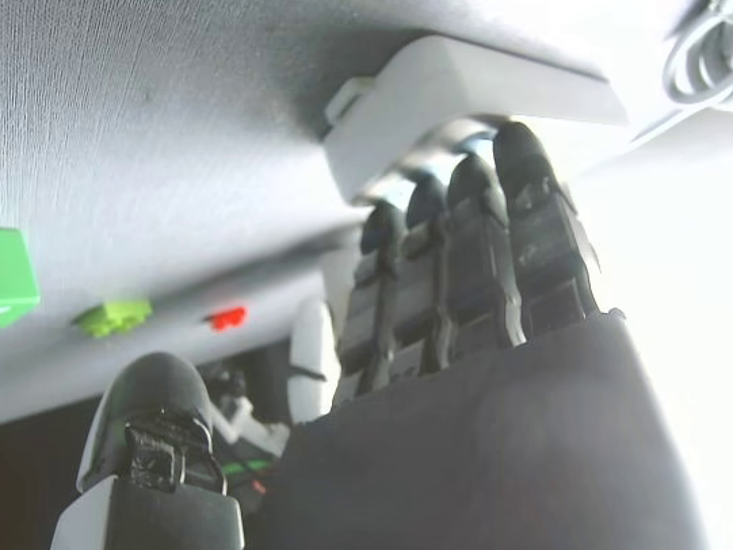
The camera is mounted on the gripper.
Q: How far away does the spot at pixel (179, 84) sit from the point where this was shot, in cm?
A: 14.6 cm
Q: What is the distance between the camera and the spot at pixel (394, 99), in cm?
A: 18.2 cm
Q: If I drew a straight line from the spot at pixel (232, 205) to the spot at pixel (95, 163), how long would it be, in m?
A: 0.084 m
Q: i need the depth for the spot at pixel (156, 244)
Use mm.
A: 251 mm
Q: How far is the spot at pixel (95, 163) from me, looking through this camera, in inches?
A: 6.5 in
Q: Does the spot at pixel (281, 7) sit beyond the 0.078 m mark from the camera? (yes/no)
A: yes
